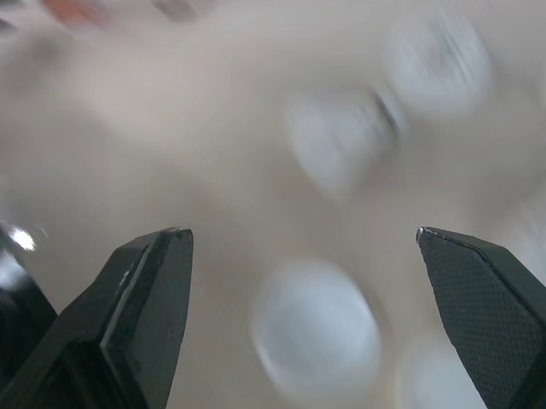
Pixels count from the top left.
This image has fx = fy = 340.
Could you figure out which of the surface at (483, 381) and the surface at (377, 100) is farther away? the surface at (377, 100)
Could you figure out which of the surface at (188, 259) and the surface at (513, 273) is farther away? the surface at (188, 259)
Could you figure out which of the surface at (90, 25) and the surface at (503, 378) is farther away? the surface at (90, 25)
